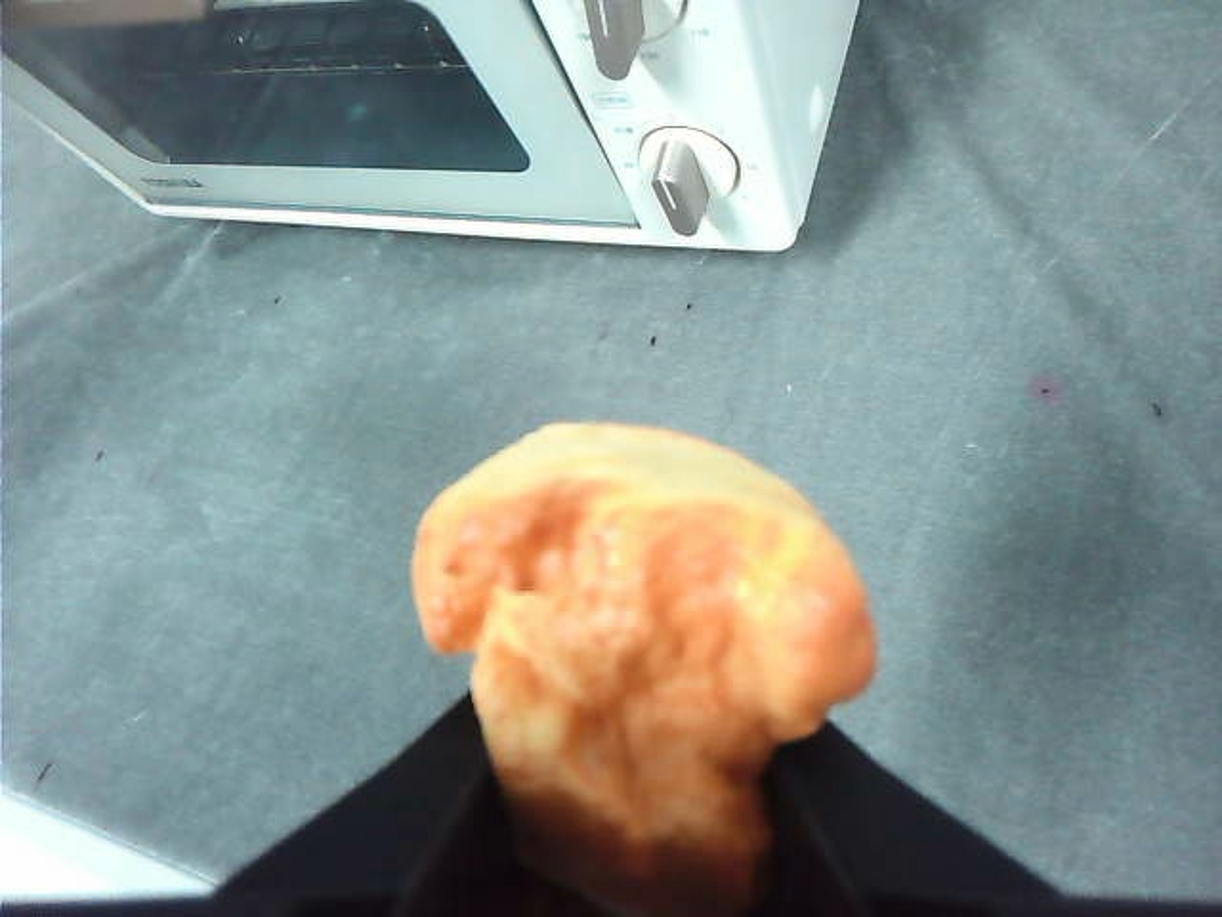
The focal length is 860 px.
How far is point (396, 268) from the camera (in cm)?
44.0
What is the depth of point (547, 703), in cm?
8.0
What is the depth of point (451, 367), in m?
0.41
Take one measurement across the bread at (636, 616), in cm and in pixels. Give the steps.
Physical size ≈ 4.7 cm
Endpoints: (525, 826), (726, 449)
Size in the image = √((726 − 525)² + (826 − 449)²) = 427 px
